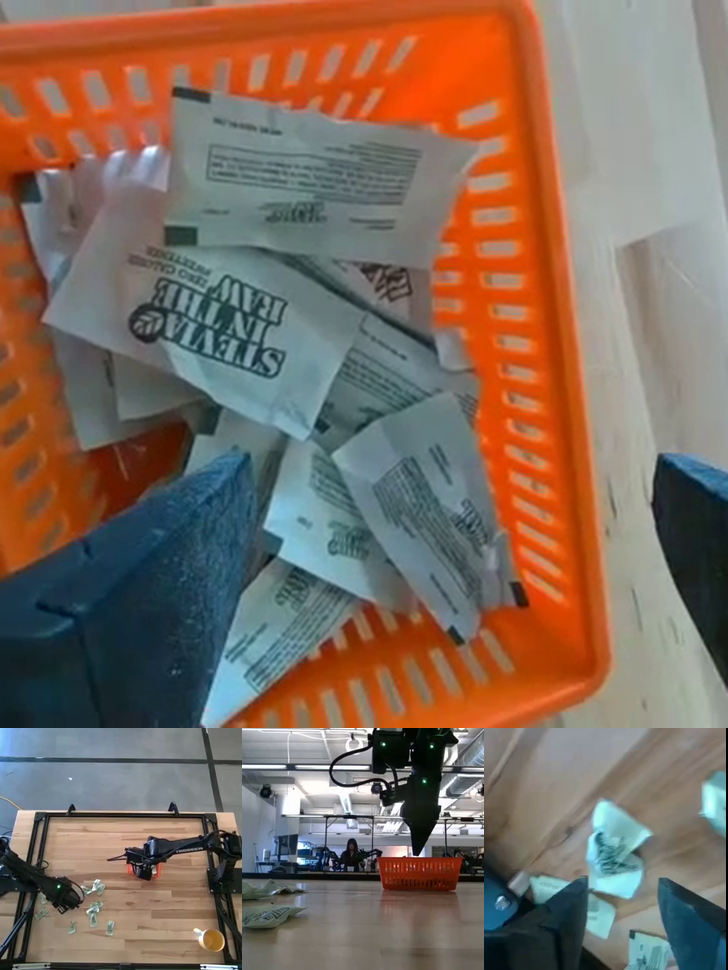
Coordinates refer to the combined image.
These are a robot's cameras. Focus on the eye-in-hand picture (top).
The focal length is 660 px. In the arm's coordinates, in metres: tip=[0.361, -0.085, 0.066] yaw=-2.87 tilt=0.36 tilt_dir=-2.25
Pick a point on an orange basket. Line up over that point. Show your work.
Orange basket: at (552, 365)
Where the gripper would land: (382, 413)
Gap right in the picture ~ 0.031 m
Gap up in the picture ~ 0.013 m
Picture right, in the arm's axes = (cos(yaw), sin(yaw)) = (cos(-2.87), sin(-2.87)) = (-0.963, -0.268)
Picture up, in the arm's axes = (-sin(yaw), cos(yaw)) = (0.268, -0.963)
Move = gap right * picture right + gap up * picture up = 0.031 * (-0.963, -0.268) + 0.013 * (0.268, -0.963) = (-0.026, -0.021) m
Target = tip + move = (0.361, -0.085) + (-0.026, -0.021) = (0.335, -0.106) m
Distance to move = sqrt((-0.026)**2 + (-0.021)**2) = 0.033 m
Lined up before the move (within 0.02 m)? 0.033 >= 0.02, so no
